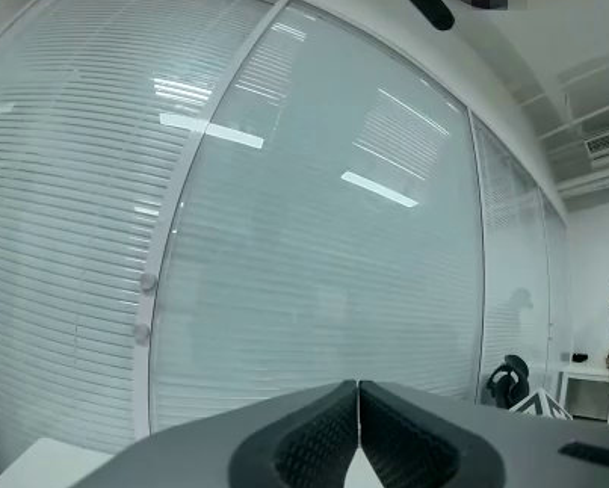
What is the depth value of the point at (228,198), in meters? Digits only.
0.52

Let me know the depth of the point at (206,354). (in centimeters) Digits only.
44

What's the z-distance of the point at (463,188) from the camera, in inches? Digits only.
32

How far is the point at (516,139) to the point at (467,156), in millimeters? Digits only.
975

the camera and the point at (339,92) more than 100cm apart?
No

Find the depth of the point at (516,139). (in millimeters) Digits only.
1227

